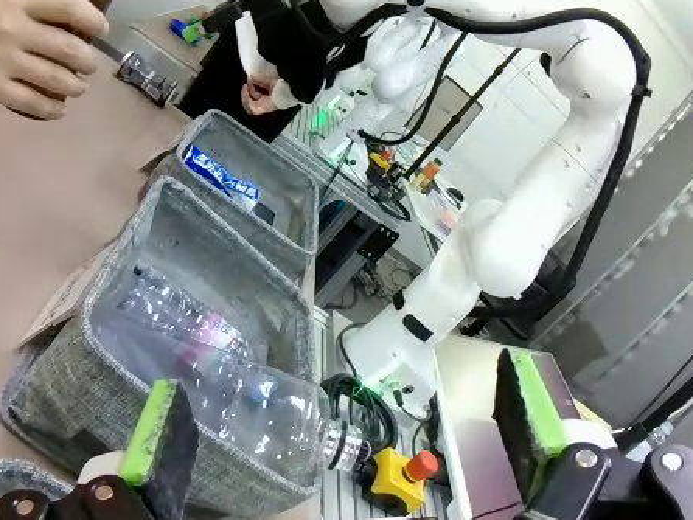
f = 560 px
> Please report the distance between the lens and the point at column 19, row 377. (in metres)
0.371m
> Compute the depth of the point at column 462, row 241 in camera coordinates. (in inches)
36.0in
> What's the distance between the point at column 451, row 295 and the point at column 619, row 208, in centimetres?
300.5cm
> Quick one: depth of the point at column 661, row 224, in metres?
3.092m
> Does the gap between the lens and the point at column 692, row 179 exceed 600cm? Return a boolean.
false
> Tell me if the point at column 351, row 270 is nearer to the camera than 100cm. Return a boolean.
false
